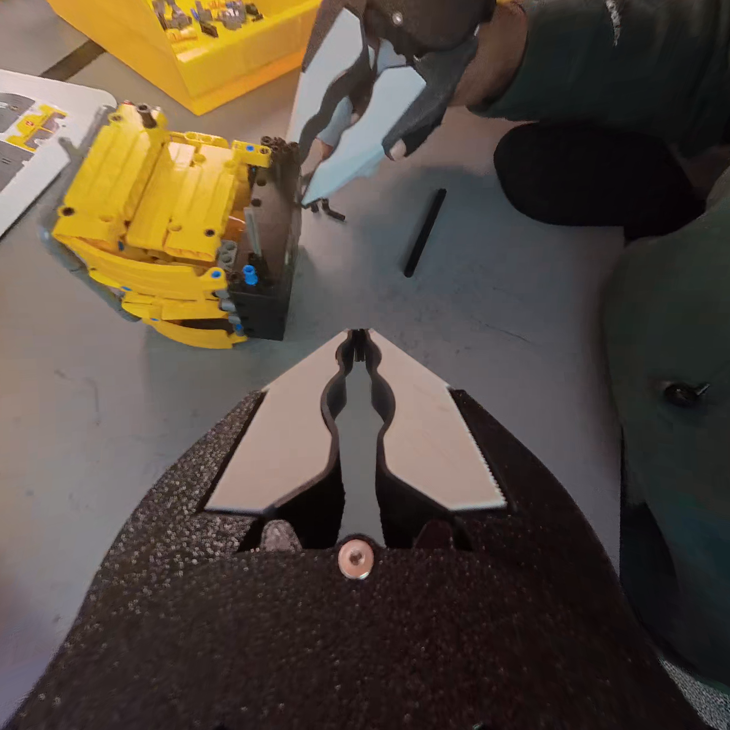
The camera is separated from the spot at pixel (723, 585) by 6.0 inches.
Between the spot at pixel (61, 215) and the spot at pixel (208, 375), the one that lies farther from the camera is the spot at pixel (208, 375).
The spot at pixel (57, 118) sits 11.4 inches from the camera.
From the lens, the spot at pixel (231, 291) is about 5.9 inches away.
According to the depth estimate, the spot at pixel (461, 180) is 11.8 inches from the camera.
